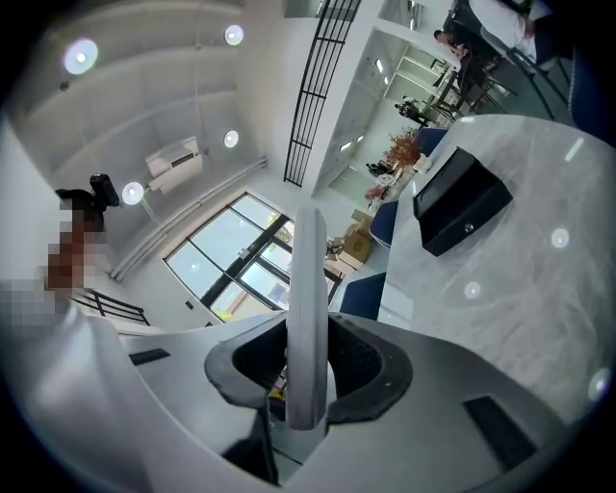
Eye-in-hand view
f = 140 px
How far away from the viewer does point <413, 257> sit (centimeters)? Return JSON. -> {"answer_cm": 43.4}
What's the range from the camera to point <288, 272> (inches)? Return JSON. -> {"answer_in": 144.1}
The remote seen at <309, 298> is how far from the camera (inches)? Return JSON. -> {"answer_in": 3.3}
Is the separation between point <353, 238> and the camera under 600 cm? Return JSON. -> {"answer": true}
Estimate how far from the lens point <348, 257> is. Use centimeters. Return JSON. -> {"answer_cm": 321.0}
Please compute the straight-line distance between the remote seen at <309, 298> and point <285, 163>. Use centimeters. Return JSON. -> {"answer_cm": 520.0}
